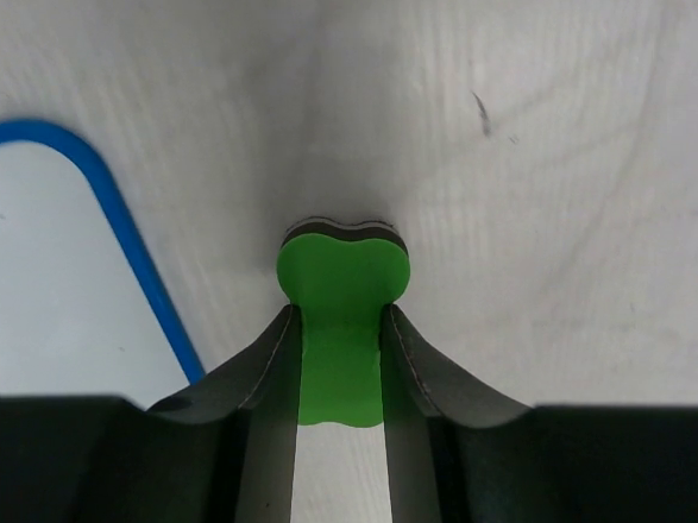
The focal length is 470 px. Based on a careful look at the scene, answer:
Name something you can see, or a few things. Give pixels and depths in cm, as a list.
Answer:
- eraser (344, 315): 14.7 cm

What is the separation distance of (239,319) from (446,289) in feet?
0.248

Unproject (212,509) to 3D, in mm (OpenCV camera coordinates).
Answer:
(-17, 31, 56)

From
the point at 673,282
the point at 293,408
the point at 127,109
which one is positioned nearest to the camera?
the point at 293,408

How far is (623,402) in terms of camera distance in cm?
19.7

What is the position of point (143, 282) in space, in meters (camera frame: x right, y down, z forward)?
(-0.072, 0.007, 0.161)

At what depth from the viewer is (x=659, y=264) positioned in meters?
0.164

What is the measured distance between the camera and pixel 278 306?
0.167 meters

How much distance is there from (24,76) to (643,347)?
0.231 meters

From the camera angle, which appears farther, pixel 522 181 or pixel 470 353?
pixel 470 353

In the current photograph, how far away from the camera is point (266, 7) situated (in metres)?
0.122

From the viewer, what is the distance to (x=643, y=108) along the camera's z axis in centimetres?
13.9

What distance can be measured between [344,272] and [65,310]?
4.12 inches

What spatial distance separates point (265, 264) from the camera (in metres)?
0.159

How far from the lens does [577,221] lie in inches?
6.11

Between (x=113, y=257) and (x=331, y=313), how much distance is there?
77 millimetres

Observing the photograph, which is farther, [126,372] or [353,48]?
[126,372]

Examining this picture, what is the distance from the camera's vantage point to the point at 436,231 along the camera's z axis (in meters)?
0.155
